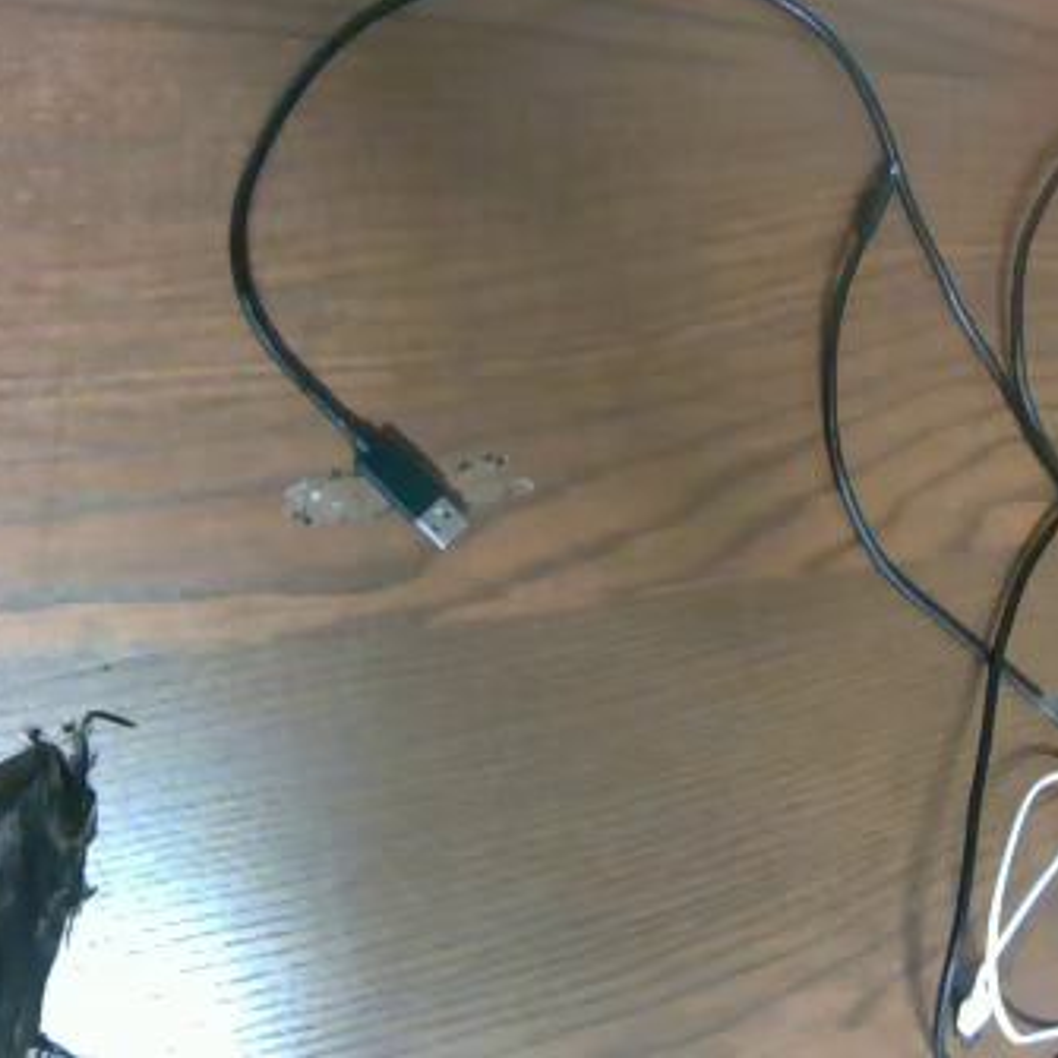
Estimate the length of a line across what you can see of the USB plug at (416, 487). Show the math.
Real size ≈ 4.4 cm
Endpoints: (363, 435), (460, 531)
Size in pixels = √((460 - 363)² + (531 - 435)²) = 136 px
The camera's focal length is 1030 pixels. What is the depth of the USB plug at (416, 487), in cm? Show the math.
Distance = focal length × real size / size in pixels = 1030 × 4.4 / 136 = 33.3 cm
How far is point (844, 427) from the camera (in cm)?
39.6
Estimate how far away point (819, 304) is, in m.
0.393
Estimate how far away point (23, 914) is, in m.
0.085
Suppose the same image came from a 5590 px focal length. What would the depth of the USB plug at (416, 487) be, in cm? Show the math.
Distance = focal length × real size / size in pixels = 5590 × 4.4 / 136 = 180.9 cm
